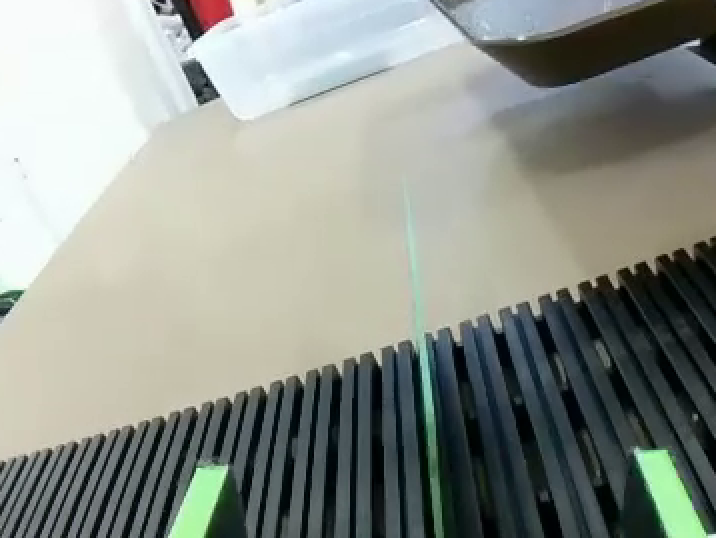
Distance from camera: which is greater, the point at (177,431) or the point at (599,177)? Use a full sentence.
Comparing the point at (177,431) with the point at (599,177), the object at greater depth is the point at (599,177).
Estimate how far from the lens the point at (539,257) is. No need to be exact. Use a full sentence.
From where the picture was taken, the point at (539,257) is about 33 cm away.
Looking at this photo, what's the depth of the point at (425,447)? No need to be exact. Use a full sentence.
The distance from the camera to the point at (425,447) is 23 cm.
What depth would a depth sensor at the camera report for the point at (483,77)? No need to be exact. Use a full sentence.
The camera depth at the point at (483,77) is 62 cm.
